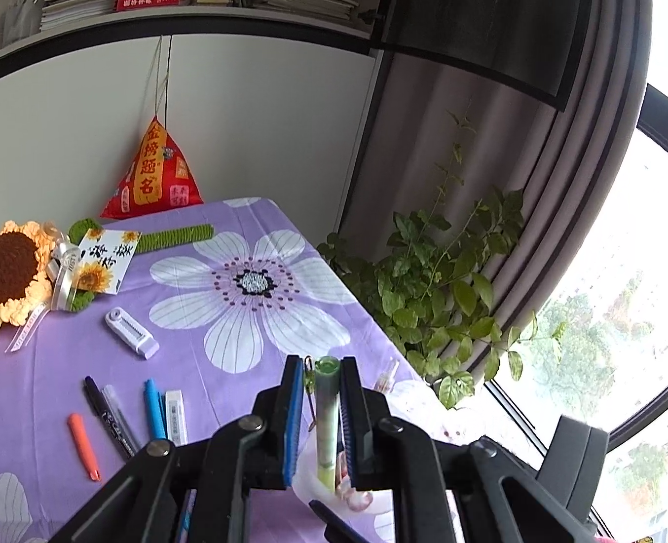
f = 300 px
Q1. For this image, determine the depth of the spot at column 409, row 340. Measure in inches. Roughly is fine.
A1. approx. 24 inches

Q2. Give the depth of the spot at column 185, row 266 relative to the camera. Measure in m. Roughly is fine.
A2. approx. 0.35 meters

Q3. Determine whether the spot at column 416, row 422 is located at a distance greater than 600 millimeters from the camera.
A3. nope

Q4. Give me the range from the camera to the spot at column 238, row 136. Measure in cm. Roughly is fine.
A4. approx. 62 centimeters

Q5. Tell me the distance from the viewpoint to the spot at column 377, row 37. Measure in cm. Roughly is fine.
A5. approx. 62 centimeters

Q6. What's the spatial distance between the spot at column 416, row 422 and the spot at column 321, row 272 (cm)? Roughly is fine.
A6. approx. 22 centimeters

